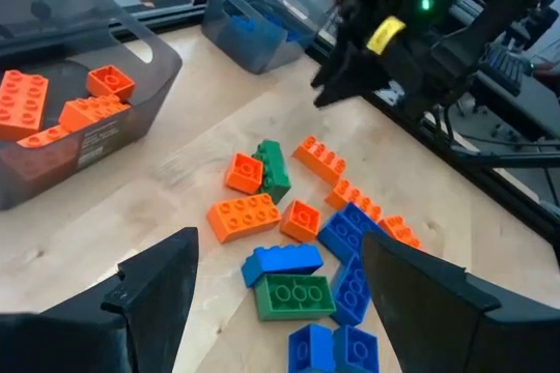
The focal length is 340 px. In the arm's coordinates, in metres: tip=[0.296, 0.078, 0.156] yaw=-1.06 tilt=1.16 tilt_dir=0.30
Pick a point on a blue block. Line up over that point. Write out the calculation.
Blue block: at (310, 341)
Going straight down, the gripper lands: below the image
Offset right in the image ≈ 0.103 m
Offset up in the image ≈ 0.028 m
Image right, in the arm's axes = (cos(yaw), sin(yaw)) = (cos(-1.06), sin(-1.06)) = (0.489, -0.872)
Image up, in the arm's axes = (-sin(yaw), cos(yaw)) = (0.872, 0.489)
Move = offset right × image right + offset up × image up = 0.103 × (0.489, -0.872) + 0.028 × (0.872, 0.489) = (0.075, -0.076) m
New position = tip + move = (0.296, 0.078) + (0.075, -0.076) = (0.371, 0.002) m
Distance to move = √(0.075² + (-0.076)²) = 0.107 m
Lined up to begin with (within 0.02 m)? 0.107 ≥ 0.02, so no
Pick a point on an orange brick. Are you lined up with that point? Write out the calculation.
Orange brick: at (243, 217)
Going straight down, the gripper lands: below the image
Offset right in the image ≈ 0.048 m
Offset up in the image ≈ 0.131 m
Image right, in the arm's axes = (cos(yaw), sin(yaw)) = (cos(-1.06), sin(-1.06)) = (0.489, -0.872)
Image up, in the arm's axes = (-sin(yaw), cos(yaw)) = (0.872, 0.489)
Move = offset right × image right + offset up × image up = 0.048 × (0.489, -0.872) + 0.131 × (0.872, 0.489) = (0.138, 0.022) m
New position = tip + move = (0.296, 0.078) + (0.138, 0.022) = (0.434, 0.100) m
Distance to move = √(0.138² + 0.022²) = 0.140 m
Lined up (within 0.02 m)? 0.140 ≥ 0.02, so no
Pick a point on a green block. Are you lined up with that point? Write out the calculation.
Green block: at (294, 295)
Going straight down, the gripper lands: below the image
Offset right in the image ≈ 0.097 m
Offset up in the image ≈ 0.066 m
Image right, in the arm's axes = (cos(yaw), sin(yaw)) = (cos(-1.06), sin(-1.06)) = (0.489, -0.872)
Image up, in the arm's axes = (-sin(yaw), cos(yaw)) = (0.872, 0.489)
Move = offset right × image right + offset up × image up = 0.097 × (0.489, -0.872) + 0.066 × (0.872, 0.489) = (0.105, -0.052) m
New position = tip + move = (0.296, 0.078) + (0.105, -0.052) = (0.401, 0.026) m
Distance to move = √(0.105² + (-0.052)²) = 0.117 m
Lined up (within 0.02 m)? 0.117 ≥ 0.02, so no
